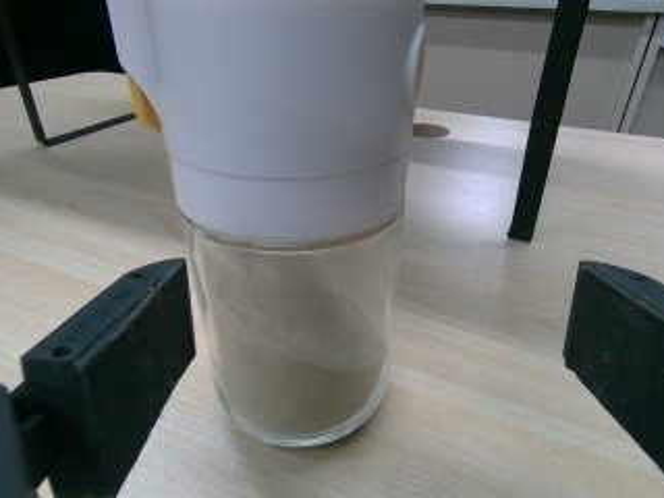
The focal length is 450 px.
**Which object has the greater depth, point (40,206) or point (374,148)?**
point (40,206)

**How far away does point (650,100) sit from the point where this was shot, in millimetres? Leave out the unit.**
1217

**Please verify whether the lens is less than 50 millimeters from point (218,77).**
No.

**Which of the two, point (436,173) or point (189,449), is further from the camera?**
point (436,173)

**How far is point (218,77) from point (256,376), in millimetres? Leave out the unit.**
76

